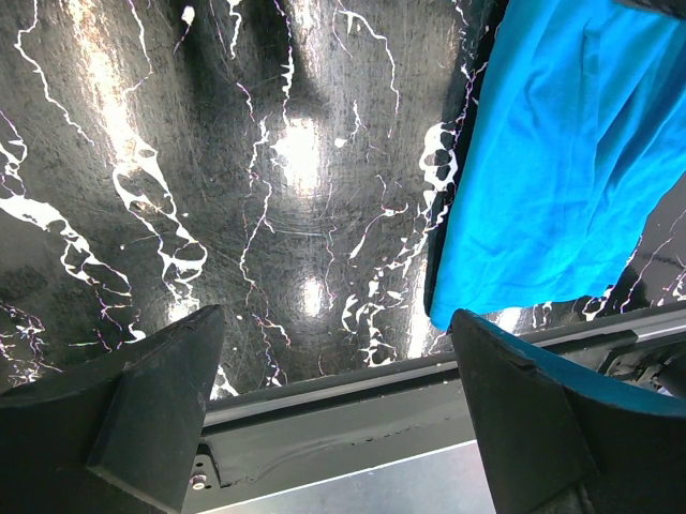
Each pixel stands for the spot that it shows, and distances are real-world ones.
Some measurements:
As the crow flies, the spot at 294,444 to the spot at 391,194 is 25.6 cm.
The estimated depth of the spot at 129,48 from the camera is 17.6 cm.
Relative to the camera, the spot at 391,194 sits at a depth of 25.4 cm.
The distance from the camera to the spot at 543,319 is 37.6 cm.
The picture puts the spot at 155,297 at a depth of 25.2 cm.
